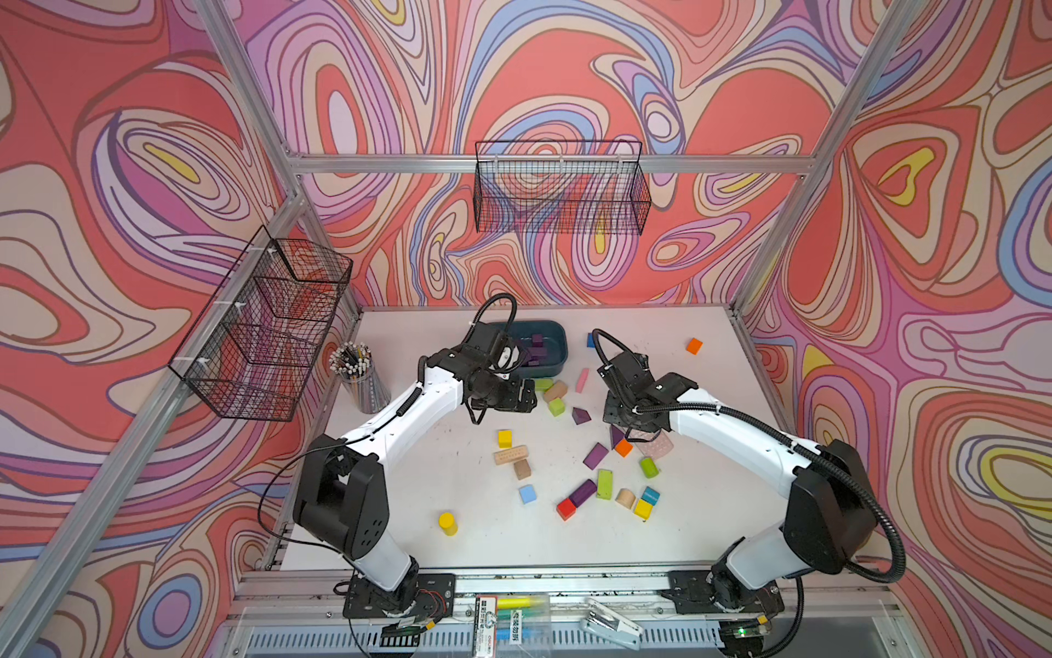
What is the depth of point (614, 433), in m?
0.938
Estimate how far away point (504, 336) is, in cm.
71.1
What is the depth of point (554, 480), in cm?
89.3
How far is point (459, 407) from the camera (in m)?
0.602
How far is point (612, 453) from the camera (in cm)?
93.4
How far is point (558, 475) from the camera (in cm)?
90.0
